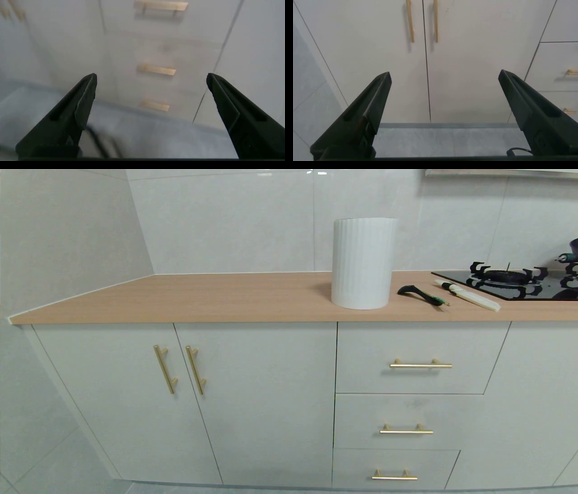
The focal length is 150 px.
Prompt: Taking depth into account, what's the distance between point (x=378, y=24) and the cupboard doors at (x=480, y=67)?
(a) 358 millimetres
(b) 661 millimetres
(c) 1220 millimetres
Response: (a)

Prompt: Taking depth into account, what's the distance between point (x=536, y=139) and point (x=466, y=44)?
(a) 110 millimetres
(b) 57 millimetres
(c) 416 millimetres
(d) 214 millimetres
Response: (c)

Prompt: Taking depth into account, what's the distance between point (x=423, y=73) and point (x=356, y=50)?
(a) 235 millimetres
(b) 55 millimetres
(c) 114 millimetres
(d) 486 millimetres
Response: (a)

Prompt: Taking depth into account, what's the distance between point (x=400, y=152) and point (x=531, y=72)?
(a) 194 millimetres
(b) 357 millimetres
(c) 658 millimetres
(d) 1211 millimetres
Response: (c)

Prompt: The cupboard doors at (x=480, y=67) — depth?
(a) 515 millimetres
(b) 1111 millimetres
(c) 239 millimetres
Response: (a)

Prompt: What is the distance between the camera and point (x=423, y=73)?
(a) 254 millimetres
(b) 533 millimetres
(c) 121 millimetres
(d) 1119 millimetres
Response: (b)

